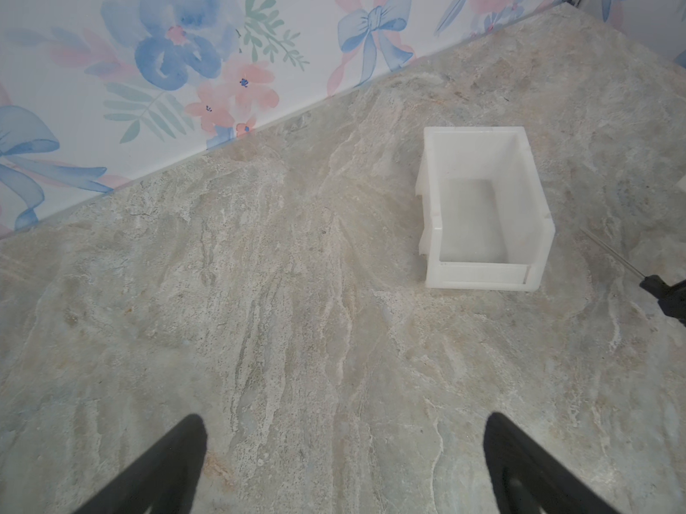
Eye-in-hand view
**Pick the nearer of point 36,373 and point 390,19.
A. point 390,19
B. point 36,373**
B

**What is the distance between the camera and point 254,134?
A. 7.7 cm
B. 25.5 cm
C. 14.0 cm
D. 46.6 cm**
D

**Which one is more distant from the lens: point 645,359 or point 289,115?
A. point 645,359
B. point 289,115**
B

**From the camera, how far is point 300,263?
A. 36.3 cm
B. 23.2 cm**
A

